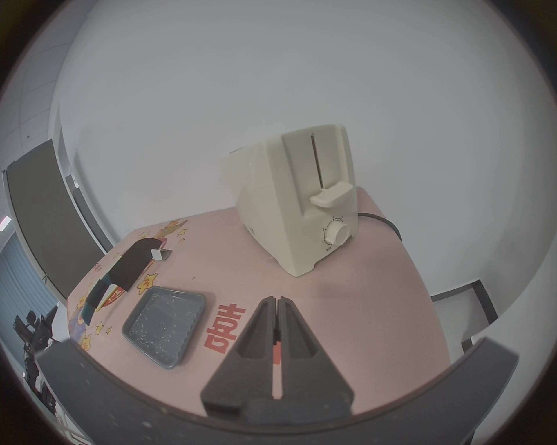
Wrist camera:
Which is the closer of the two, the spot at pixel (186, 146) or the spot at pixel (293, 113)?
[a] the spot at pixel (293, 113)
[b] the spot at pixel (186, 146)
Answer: a
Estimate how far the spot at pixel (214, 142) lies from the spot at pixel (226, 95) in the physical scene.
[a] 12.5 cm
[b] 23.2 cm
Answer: a
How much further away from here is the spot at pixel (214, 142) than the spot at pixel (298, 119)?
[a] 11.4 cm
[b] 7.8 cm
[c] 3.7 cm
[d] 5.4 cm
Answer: d
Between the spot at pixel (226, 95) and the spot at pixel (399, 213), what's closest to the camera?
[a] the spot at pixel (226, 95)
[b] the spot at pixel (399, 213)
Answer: a
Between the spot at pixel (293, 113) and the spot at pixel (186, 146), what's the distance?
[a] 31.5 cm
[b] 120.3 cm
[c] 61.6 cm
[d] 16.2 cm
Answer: a
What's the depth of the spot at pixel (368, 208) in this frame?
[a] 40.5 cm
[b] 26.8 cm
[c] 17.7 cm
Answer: b
